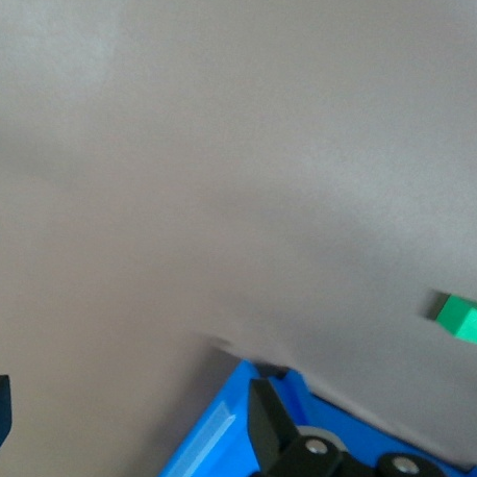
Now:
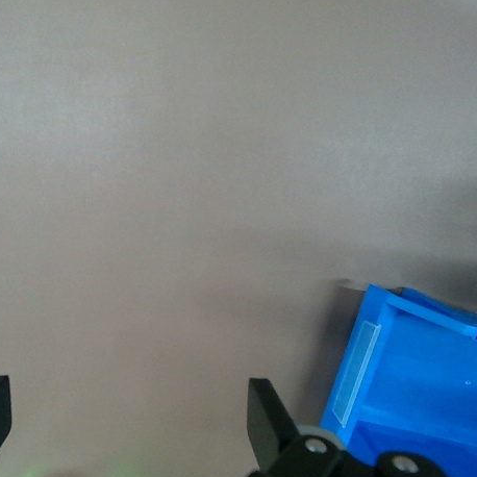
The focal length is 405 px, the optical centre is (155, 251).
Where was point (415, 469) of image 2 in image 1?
on the gripper
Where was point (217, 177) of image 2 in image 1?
[95, 167]
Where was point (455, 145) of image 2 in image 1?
[405, 211]
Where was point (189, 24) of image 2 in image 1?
out of view
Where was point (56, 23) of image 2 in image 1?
out of view
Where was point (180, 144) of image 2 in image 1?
[56, 110]
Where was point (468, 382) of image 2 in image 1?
out of view
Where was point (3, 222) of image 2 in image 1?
out of view
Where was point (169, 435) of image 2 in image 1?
out of view
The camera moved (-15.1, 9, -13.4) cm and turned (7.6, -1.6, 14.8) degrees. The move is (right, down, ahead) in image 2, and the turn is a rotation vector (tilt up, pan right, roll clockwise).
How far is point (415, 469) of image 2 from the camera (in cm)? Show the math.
Match in image 1: it moves with the camera, so can't triangulate
Depth by eye ~ 9.3 cm
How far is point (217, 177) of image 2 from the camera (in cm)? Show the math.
Match in image 1: (95, 167)
Lens distortion: small
Corrected for the turn = (95, 167) rotated by (-7.6, 1.6, -14.8) degrees = (95, 238)
Parallax in x = 95 - 217 = -122 px
Pixels from centre = 95 - 155 = -60 px
Depth = (focal length * move right - pixels from centre * move ahead) / parallax = (405 * (-15.1) - (-60) * (-13.4)) / (-122) = (-6115.5 - 804) / (-122) = -6919.5 / (-122) = 56.7 cm
